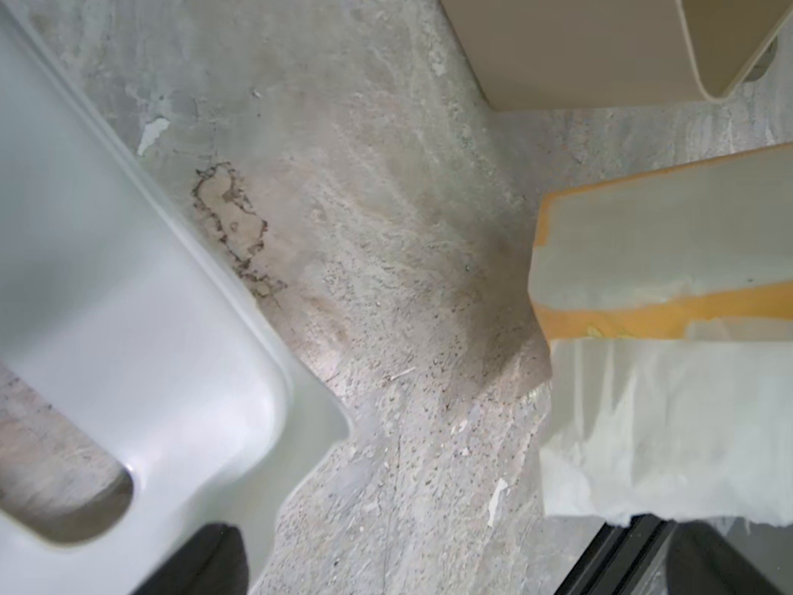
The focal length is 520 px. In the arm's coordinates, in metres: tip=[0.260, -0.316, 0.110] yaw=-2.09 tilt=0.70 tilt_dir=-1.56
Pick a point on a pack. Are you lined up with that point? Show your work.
Pack: pixel (707, 234)
Spot straight below the gripper: (284, 386)
Offset right in the image ≈ 0.100 m
Offset up in the image ≈ 0.048 m
Image right, in the arm's axes = (cos(yaw), sin(yaw)) = (cos(-2.09), sin(-2.09)) = (-0.496, -0.868)
Image up, in the arm's axes = (-sin(yaw), cos(yaw)) = (0.868, -0.496)
Move = offset right × image right + offset up × image up = 0.100 × (-0.496, -0.868) + 0.048 × (0.868, -0.496) = (-0.008, -0.111) m
New position = tip + move = (0.260, -0.316) + (-0.008, -0.111) = (0.252, -0.427) m
Distance to move = √((-0.008)² + (-0.111)²) = 0.111 m
Lined up (within 0.02 m)? 0.111 ≥ 0.02, so no
